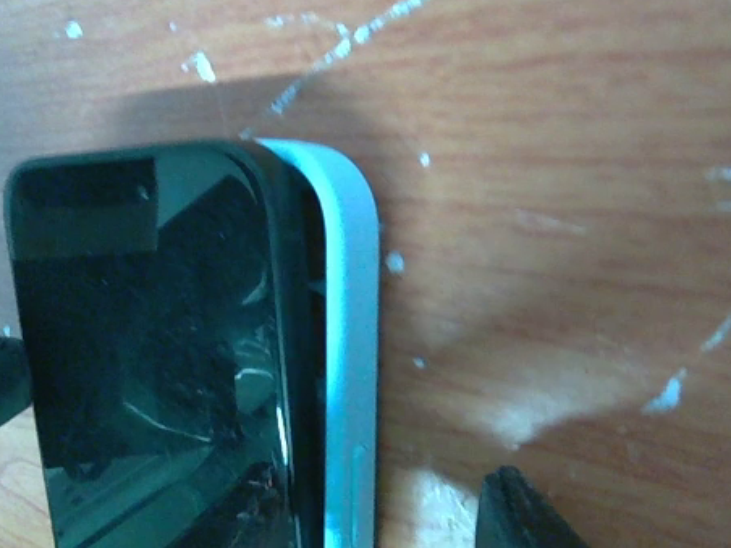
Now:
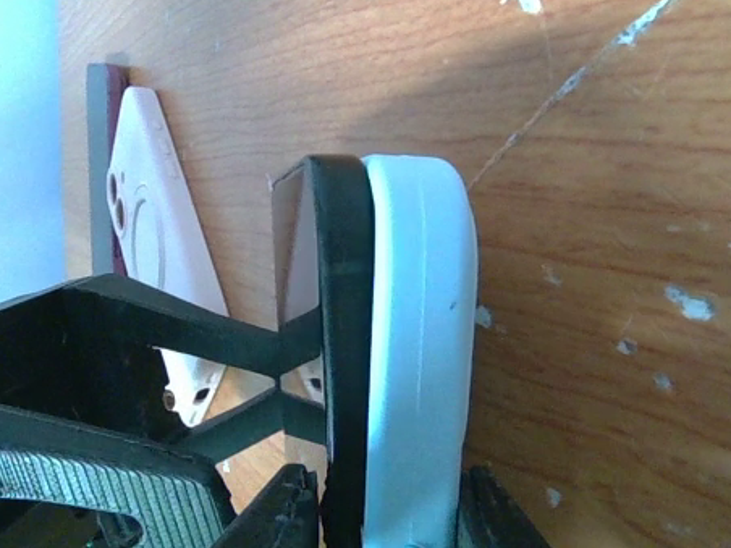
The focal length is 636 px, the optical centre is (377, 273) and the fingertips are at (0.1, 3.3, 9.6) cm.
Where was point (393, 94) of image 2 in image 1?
[98, 141]
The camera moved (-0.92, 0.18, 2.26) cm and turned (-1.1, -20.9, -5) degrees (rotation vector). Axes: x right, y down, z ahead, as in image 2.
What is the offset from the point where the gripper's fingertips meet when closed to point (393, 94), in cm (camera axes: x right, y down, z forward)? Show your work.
Same point in image 1: (98, 141)
Lens distortion: small, but the shift is too small to rely on once the turn is undone
Depth by eye: about 13.7 cm
Right of the camera = (x - centre x) * depth / focal length = (393 - 377) * 13.7 / 636 = 0.3 cm
Down from the camera = (y - centre y) * depth / focal length = (94 - 273) * 13.7 / 636 = -3.9 cm
Offset = (right, down, depth) - fingertips = (0.3, -3.9, 13.7) - (0.1, 3.3, 9.6) = (0.2, -7.2, 4.1) cm
If I closed now, would that point be between the fingertips? no
